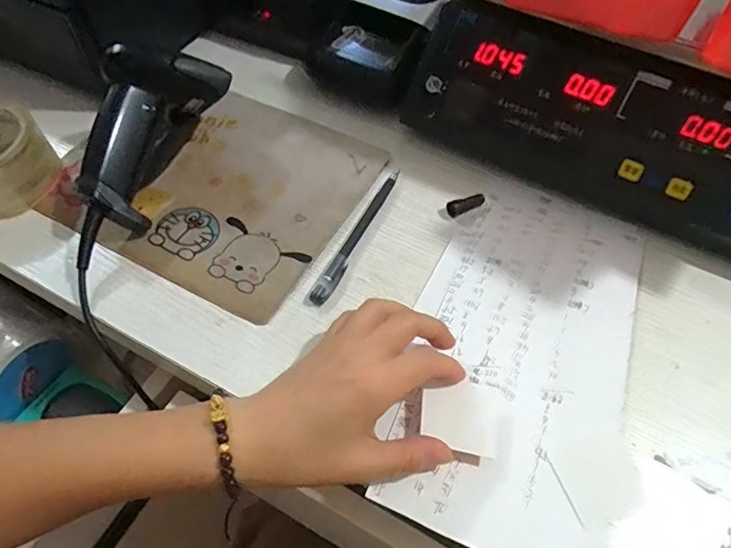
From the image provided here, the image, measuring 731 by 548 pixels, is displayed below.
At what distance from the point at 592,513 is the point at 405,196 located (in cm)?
27.0

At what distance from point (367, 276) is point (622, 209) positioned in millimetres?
225

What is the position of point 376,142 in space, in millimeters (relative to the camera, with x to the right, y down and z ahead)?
(11, -125, 465)

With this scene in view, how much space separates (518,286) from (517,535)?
0.17 m

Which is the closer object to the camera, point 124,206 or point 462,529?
point 462,529

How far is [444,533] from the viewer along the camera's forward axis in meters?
0.28

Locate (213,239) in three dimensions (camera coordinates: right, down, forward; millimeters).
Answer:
(-122, -28, 395)

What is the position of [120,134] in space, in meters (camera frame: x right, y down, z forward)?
(-0.190, -0.108, 0.381)

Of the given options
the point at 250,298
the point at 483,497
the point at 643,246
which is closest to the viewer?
the point at 483,497

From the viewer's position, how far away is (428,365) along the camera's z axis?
0.29 metres

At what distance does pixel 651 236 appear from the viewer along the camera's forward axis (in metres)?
0.41

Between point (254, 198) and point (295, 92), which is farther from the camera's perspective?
point (295, 92)

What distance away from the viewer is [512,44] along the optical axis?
0.42 m

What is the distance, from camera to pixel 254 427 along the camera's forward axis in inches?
10.32

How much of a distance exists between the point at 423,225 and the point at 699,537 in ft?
0.90

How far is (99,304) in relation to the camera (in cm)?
35.8

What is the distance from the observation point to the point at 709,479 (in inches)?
11.96

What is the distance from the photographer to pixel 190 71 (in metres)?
0.39

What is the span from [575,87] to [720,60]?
0.10 m

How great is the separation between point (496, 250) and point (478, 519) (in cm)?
20.2

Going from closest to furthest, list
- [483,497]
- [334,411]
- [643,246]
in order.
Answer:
[334,411]
[483,497]
[643,246]

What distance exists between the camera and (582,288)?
15.01 inches

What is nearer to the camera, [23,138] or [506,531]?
[506,531]
